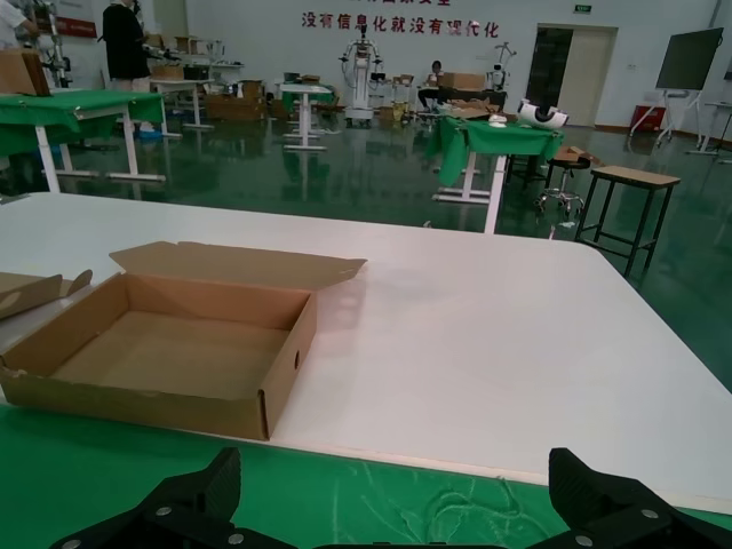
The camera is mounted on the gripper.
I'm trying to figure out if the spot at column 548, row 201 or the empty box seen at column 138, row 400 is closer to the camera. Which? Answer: empty box seen at column 138, row 400
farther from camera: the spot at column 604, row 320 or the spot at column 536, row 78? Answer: spot at column 536, row 78
